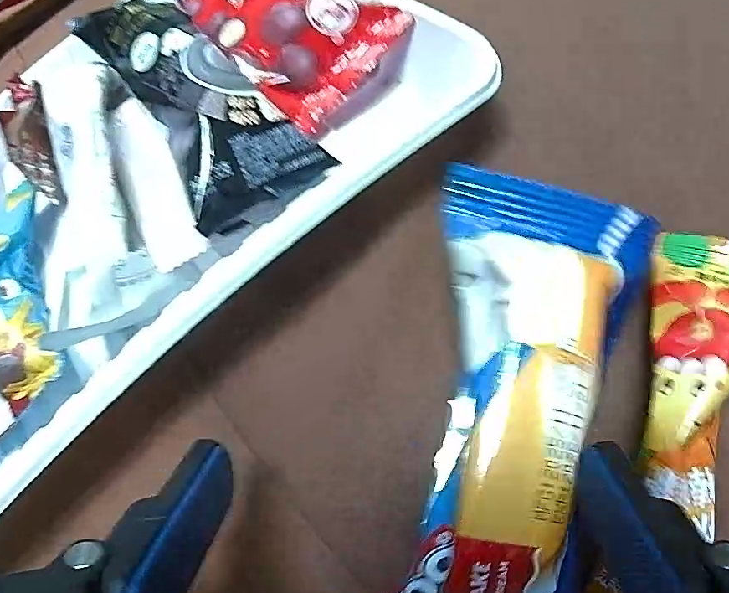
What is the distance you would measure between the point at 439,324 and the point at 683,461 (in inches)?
3.67

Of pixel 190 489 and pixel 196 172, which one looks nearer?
pixel 190 489

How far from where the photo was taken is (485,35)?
244mm

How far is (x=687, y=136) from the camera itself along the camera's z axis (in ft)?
0.65

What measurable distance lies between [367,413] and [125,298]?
0.10 m

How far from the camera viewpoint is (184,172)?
18.3 cm

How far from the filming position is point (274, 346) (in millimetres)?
187

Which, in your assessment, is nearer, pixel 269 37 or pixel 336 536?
pixel 336 536

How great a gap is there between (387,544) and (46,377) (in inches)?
5.30

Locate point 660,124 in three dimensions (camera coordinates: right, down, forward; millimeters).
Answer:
(134, -81, 203)

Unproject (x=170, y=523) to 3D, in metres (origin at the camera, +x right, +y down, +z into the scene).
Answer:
(-0.037, 0.041, 0.085)

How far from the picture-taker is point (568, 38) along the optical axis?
0.24 meters

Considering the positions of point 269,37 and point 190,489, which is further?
point 269,37

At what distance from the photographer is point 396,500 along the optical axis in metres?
0.16

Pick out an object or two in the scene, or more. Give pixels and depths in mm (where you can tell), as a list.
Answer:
- orange snack packet [705, 361]
- white tray [471, 51]
- blue cake packet [530, 411]: 119 mm

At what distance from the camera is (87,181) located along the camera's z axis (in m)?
0.19

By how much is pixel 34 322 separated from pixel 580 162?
228 millimetres

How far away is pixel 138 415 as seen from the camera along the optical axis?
7.23 inches
